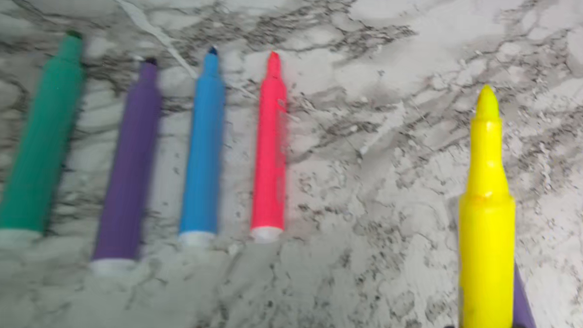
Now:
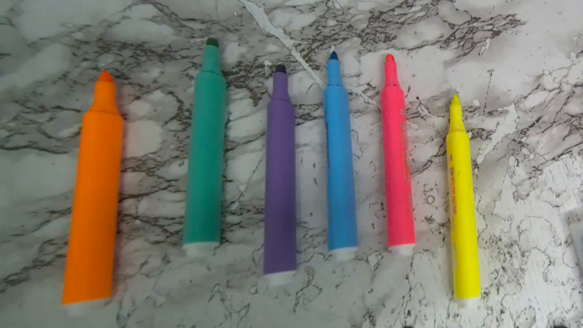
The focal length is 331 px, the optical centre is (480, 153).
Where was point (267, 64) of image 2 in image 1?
[137, 59]
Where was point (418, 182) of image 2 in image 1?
[294, 171]
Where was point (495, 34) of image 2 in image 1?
[387, 41]
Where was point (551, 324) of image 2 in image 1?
[431, 308]
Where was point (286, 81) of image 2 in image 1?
[155, 73]
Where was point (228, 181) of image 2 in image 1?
[68, 170]
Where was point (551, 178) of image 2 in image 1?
[437, 167]
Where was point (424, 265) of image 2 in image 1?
[292, 253]
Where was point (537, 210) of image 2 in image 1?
[421, 196]
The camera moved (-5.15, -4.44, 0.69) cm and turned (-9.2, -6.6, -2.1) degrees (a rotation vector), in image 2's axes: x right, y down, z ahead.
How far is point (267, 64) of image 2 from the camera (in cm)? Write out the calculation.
Same point in image 1: (137, 59)
Lens distortion: small
With the camera's turn undone = (137, 59) rotated by (9.2, 6.6, 2.1) degrees = (195, 0)
Parallax in x = 195 - 267 = -72 px
Pixels from centre = 195 - 480 = -285 px
Depth = (focal length * move right - pixels from centre * move ahead) / parallax = (331 * (-5.15) - (-285) * 0.69) / (-72) = (-1704.65 - (-196.65)) / (-72) = -1508 / (-72) = 20.9 cm
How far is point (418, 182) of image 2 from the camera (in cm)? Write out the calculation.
Same point in image 1: (294, 171)
Lens distortion: small
With the camera's turn undone = (294, 171) rotated by (9.2, 6.6, 2.1) degrees = (341, 112)
Parallax in x = 341 - 418 = -77 px
Pixels from centre = 341 - 480 = -139 px
Depth = (focal length * move right - pixels from centre * move ahead) / parallax = (331 * (-5.15) - (-139) * 0.69) / (-77) = (-1704.65 - (-95.91)) / (-77) = -1608.74 / (-77) = 20.9 cm
